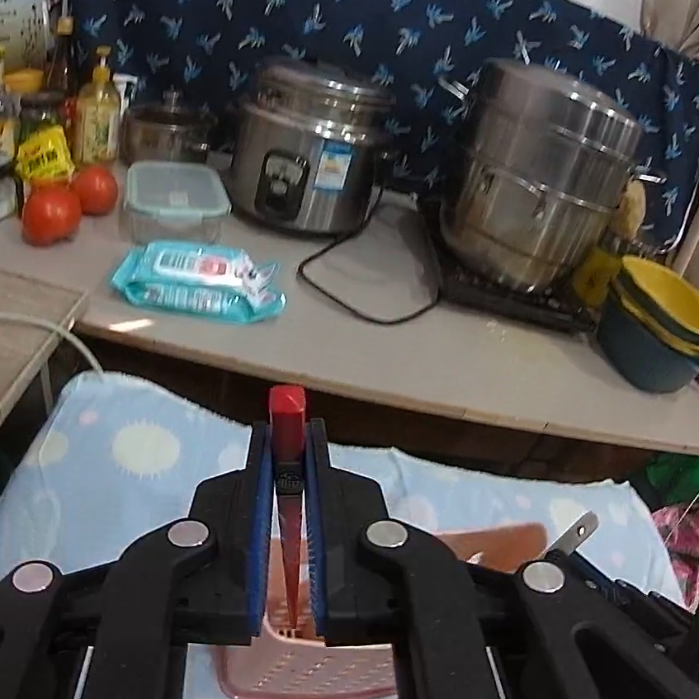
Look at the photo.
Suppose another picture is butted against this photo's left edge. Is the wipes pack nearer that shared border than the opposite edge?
Yes.

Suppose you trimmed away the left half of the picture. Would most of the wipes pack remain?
No.

